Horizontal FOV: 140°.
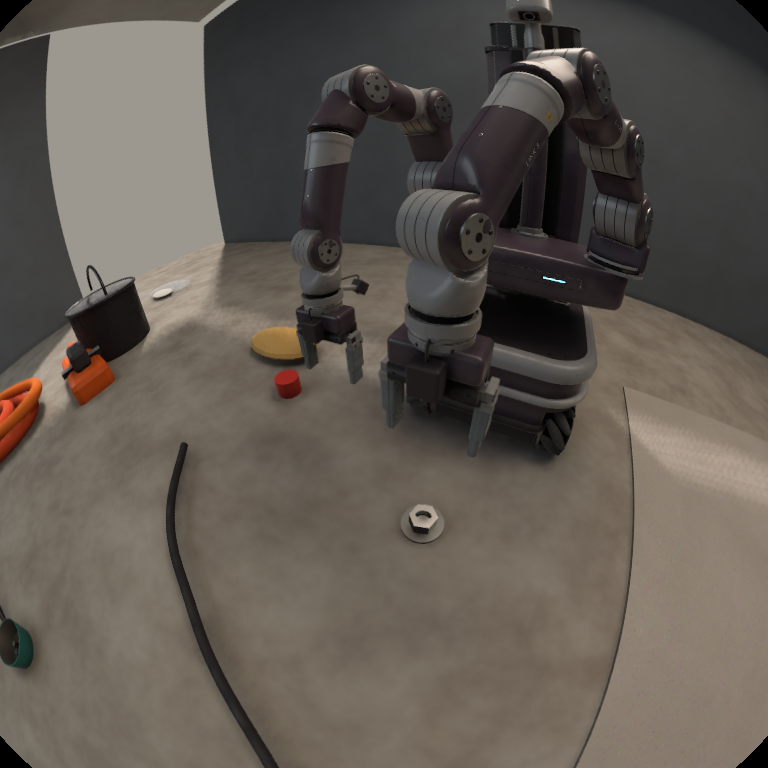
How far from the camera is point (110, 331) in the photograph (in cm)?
102.6

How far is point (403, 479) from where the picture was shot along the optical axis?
0.620 meters

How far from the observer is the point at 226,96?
1845 millimetres

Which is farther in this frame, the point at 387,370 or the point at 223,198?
the point at 223,198

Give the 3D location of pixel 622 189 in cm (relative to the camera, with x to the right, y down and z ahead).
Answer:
(38.3, -31.2, 33.1)

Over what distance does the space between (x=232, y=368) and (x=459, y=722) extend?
108.3 centimetres

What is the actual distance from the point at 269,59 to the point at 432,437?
3137 mm

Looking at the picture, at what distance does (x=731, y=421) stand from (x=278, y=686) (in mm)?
1495

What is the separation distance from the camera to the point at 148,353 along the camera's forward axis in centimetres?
109.7

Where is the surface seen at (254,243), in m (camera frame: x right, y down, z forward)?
(-1.284, -1.394, 2.720)

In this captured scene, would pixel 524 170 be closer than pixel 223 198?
Yes

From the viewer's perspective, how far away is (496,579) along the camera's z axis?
437 mm

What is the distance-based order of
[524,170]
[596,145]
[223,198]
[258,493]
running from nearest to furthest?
[524,170] < [596,145] < [258,493] < [223,198]

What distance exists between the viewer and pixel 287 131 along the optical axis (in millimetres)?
1897

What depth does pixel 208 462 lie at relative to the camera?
654 millimetres

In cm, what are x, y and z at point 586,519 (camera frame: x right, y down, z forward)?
(40.7, 27.3, 50.0)

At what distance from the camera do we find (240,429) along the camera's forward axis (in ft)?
2.435

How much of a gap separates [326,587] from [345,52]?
2.808 m

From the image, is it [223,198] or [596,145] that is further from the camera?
[223,198]

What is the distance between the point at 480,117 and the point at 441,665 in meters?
0.655

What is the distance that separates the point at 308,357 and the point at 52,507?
2.942 feet

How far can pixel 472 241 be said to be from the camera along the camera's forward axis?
20.3 centimetres

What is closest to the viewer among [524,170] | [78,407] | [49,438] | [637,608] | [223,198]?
[524,170]
